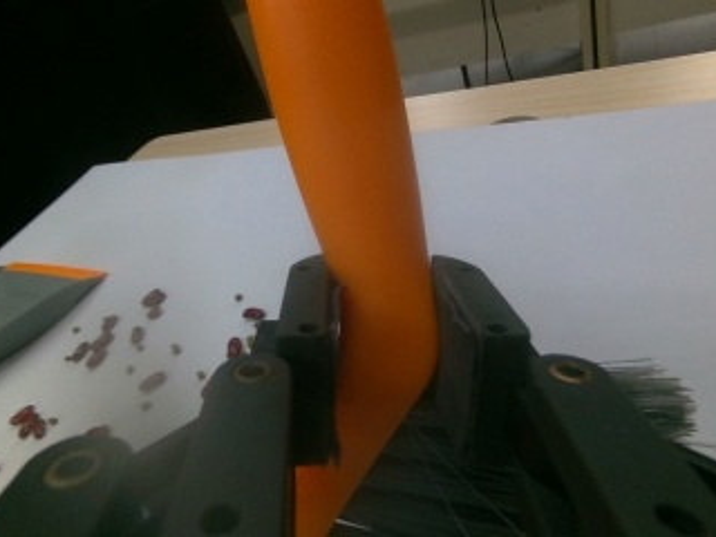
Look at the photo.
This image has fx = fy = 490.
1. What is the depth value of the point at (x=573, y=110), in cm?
36.0 cm.
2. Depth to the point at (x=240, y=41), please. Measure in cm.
130.0 cm.
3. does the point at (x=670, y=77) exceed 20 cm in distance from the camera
Yes.
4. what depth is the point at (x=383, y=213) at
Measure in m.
0.079 m.
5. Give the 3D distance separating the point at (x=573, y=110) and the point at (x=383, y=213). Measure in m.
0.336 m.
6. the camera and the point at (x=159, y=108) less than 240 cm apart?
Yes.
